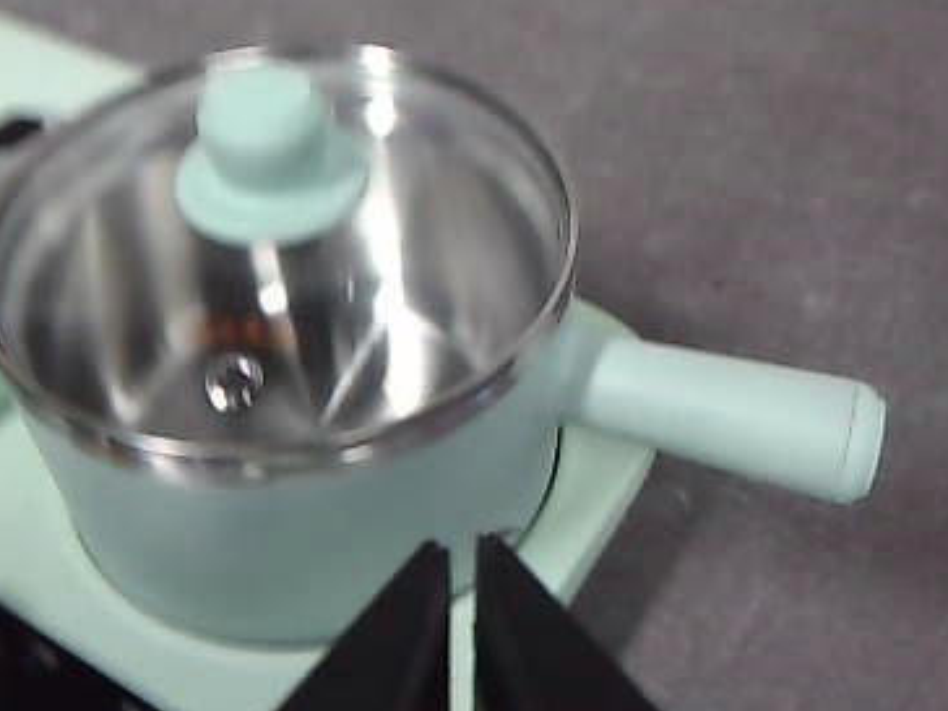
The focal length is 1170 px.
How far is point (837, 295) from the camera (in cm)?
49.3
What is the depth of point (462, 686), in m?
0.314
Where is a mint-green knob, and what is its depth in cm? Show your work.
Position in the image: (269, 170)
Opposite edges: (186, 153), (363, 153)
Span in pixels = 363 - 186 = 177 px
Real span: about 4.6 cm
Depth = focal length * real span / span in pixels = 1170 * 4.6 / 177 = 30.4 cm
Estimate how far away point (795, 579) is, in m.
0.399
